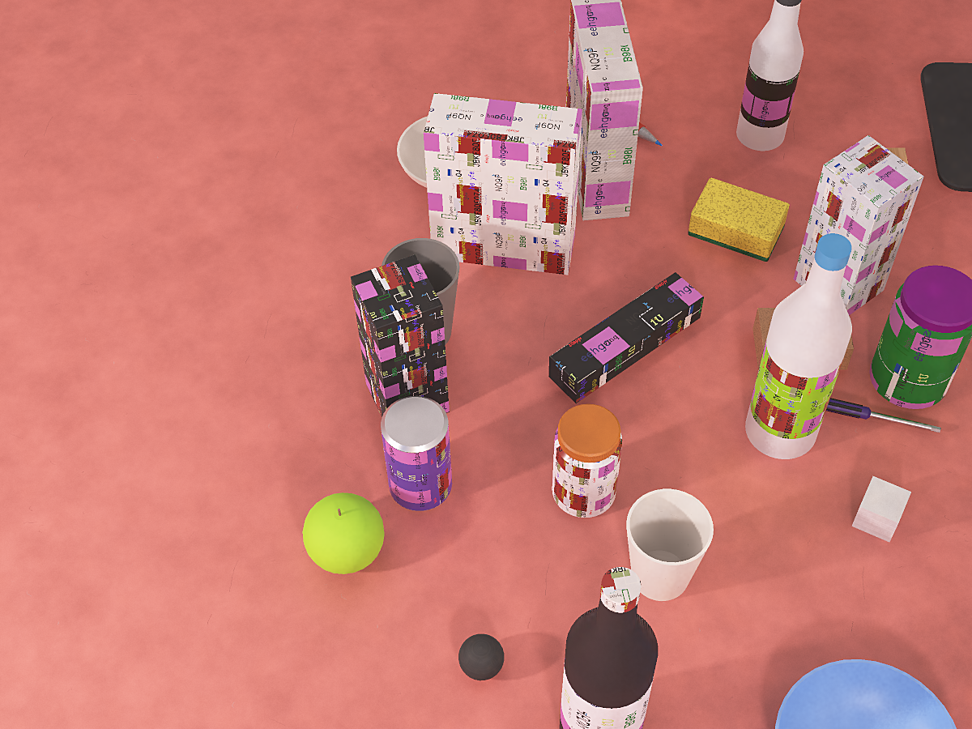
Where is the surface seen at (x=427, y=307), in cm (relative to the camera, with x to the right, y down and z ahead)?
(-5.7, -5.5, 135.0)

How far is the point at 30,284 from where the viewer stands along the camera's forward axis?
1.616 metres

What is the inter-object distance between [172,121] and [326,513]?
0.662 m

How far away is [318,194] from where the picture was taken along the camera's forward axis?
1.692 m

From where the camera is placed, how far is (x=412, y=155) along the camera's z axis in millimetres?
1708

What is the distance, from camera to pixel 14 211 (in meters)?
1.683

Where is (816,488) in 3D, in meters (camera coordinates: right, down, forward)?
(0.343, 0.129, 1.444)

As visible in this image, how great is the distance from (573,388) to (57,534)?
0.556 meters

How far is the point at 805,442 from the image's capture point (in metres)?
1.446

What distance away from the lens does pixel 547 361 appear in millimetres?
1543

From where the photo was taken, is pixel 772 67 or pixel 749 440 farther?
pixel 772 67

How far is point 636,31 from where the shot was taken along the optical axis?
6.083 feet

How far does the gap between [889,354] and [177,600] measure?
0.771 meters

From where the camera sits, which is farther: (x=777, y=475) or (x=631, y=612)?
(x=777, y=475)

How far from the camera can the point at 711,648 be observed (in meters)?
1.343

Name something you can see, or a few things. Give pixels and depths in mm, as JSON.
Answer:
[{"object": "screwdriver", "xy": [867, 413], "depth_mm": 1483}, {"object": "cup", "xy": [667, 539], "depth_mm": 1386}]

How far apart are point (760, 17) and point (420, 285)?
0.768 meters

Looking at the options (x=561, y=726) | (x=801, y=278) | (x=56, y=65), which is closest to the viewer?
(x=561, y=726)
